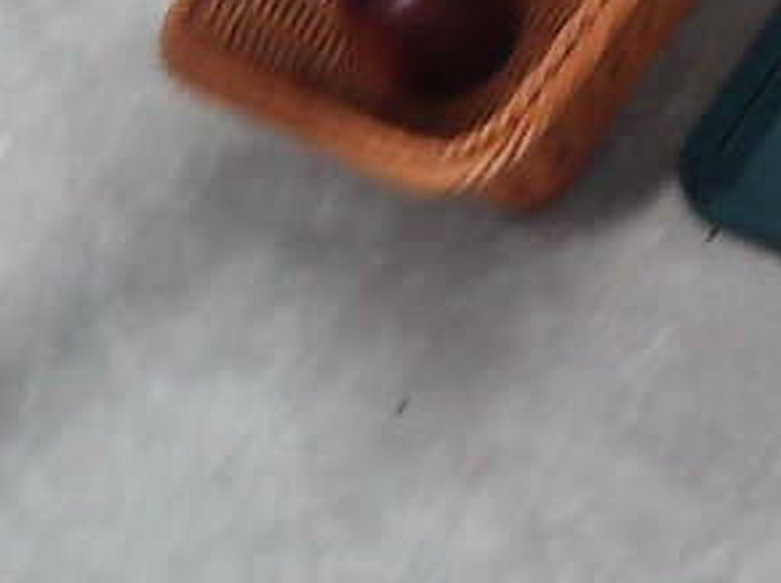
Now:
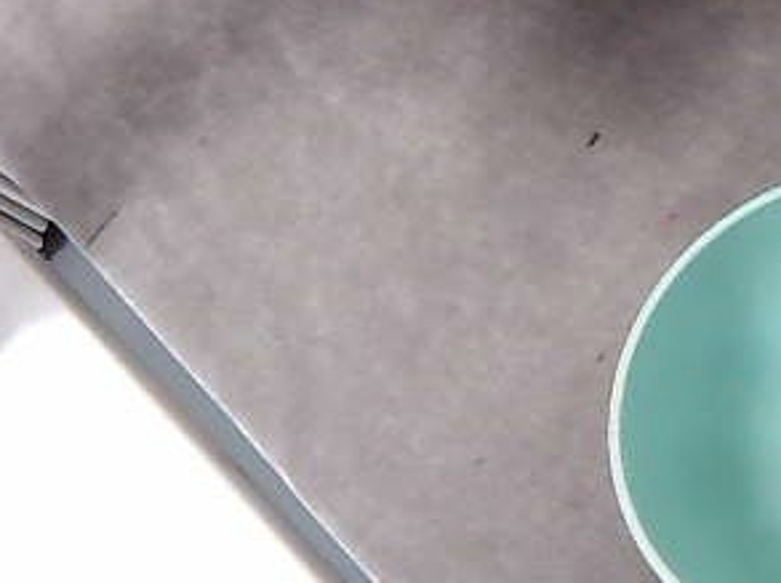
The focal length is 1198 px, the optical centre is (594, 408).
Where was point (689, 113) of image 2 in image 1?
[485, 376]
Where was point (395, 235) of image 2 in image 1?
[220, 516]
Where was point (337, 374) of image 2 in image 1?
out of view
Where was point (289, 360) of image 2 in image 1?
out of view
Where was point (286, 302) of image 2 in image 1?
out of view
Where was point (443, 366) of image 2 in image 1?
out of view
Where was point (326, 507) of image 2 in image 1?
out of view
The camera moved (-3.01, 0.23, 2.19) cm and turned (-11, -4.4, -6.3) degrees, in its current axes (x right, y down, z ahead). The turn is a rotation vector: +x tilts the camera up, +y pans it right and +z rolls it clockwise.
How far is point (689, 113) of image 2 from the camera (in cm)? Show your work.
Match in image 1: (485, 376)
Lens distortion: small
Without the rotation = (485, 376) rotated by (11, 4.4, 6.3) degrees = (593, 136)
Shift in x = 593 - 689 = -96 px
Pixels from centre = 593 - 594 = -1 px
Depth = (focal length · move right - pixels from centre · move ahead) / shift = (1198 · (-3.01) - (-1) · 2.19) / (-96) = (-3605.98 - (-2.19)) / (-96) = -3603.79 / (-96) = 37.5 cm
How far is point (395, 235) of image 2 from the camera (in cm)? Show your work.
Match in image 1: (220, 516)
Lens distortion: small
Without the rotation = (220, 516) rotated by (11, 4.4, 6.3) degrees = (321, 250)
Shift in x = 321 - 395 = -74 px
Pixels from centre = 321 - 594 = -273 px
Depth = (focal length · move right - pixels from centre · move ahead) / shift = (1198 · (-3.01) - (-273) · 2.19) / (-74) = (-3605.98 - (-597.87)) / (-74) = -3008.11 / (-74) = 40.7 cm
